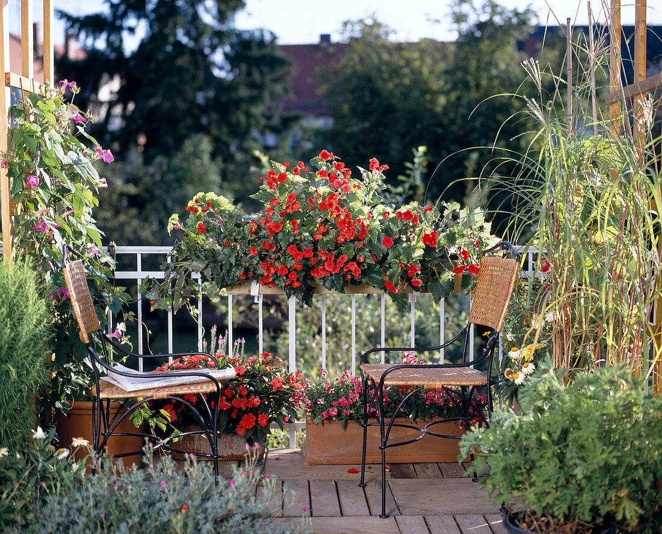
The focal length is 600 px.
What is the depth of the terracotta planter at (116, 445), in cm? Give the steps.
Edge pixels: (58, 432), (143, 432)
Physical span ≈ 36.4 cm
Span in pixels = 143 - 58 = 85 px
Depth = focal length · physical span / span in pixels = 600 · 36.4 / 85 = 256.9 cm
